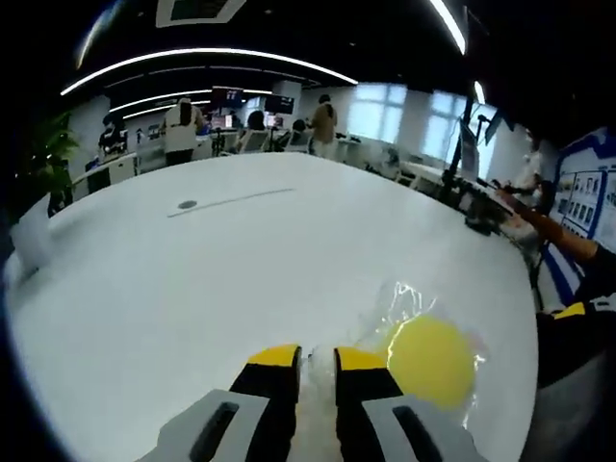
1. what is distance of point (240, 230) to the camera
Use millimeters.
277 mm.
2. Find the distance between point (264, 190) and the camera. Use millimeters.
430 mm.
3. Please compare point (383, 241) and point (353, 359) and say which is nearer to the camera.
Point (353, 359).
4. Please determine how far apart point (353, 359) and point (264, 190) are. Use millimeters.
416 mm.
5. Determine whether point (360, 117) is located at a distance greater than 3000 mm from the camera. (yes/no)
Yes.
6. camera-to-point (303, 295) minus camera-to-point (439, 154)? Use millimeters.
-3050 mm.
